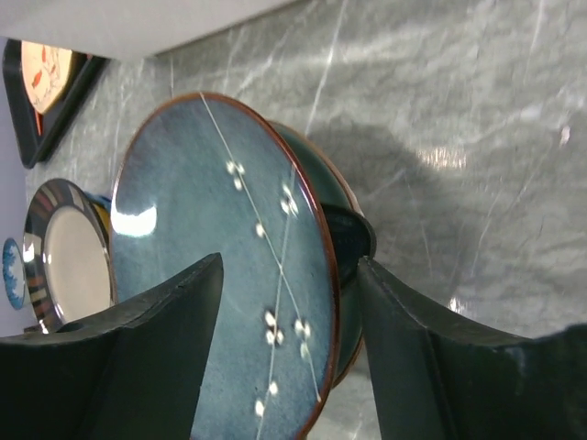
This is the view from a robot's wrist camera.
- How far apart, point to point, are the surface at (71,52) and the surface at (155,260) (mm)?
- 379 millimeters
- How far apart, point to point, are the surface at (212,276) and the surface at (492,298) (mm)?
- 158 millimeters
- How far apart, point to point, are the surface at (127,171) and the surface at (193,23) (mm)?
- 130 millimeters
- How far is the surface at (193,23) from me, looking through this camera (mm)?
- 283 millimeters
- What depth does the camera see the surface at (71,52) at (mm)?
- 470 millimeters
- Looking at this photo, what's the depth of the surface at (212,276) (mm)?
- 129 millimeters
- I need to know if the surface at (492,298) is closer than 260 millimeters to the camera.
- yes
